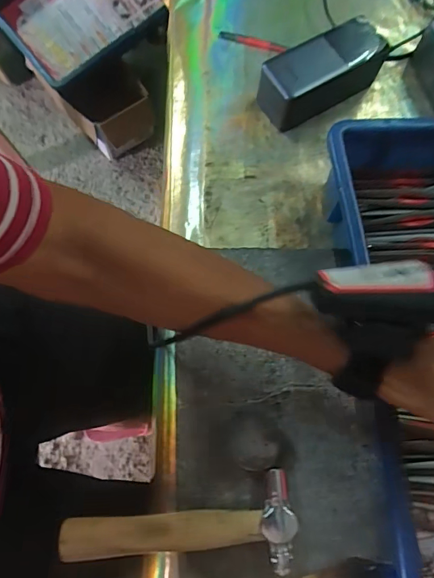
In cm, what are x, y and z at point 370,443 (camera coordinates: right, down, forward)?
(11.1, 11.1, 30.6)

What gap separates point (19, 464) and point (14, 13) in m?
1.000

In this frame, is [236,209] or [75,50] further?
[75,50]

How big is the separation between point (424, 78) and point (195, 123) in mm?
257

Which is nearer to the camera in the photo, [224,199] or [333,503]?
[333,503]

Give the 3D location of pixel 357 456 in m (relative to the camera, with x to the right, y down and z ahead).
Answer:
(0.100, 0.120, 0.303)

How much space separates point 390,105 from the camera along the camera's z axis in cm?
45.9

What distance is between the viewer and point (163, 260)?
0.242 metres

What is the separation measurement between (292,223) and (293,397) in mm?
178

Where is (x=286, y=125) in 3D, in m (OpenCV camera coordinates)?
(0.072, -0.169, 0.438)

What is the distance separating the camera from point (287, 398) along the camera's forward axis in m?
0.315

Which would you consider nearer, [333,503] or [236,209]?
[333,503]

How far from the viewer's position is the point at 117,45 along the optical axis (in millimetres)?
910

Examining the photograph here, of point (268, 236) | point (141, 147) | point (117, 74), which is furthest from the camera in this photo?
point (141, 147)

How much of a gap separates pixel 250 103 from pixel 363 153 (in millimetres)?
136

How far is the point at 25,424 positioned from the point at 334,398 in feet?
1.035

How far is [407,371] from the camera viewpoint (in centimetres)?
22.8

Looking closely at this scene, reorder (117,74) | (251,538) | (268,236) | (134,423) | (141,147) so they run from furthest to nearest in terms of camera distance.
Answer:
(141,147)
(117,74)
(134,423)
(268,236)
(251,538)

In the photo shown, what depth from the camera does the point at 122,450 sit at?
85.0cm

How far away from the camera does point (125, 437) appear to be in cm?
84.2

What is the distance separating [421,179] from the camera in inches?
15.74

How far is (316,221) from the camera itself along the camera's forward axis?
1.366 feet

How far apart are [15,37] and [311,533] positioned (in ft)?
3.277
